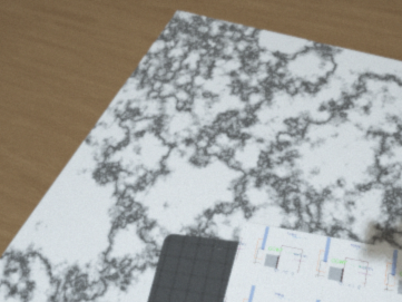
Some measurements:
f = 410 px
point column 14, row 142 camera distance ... 165 centimetres
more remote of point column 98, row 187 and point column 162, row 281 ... Point column 98, row 187
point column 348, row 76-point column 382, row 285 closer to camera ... Point column 382, row 285
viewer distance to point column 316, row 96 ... 50 centimetres
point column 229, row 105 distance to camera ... 52 centimetres
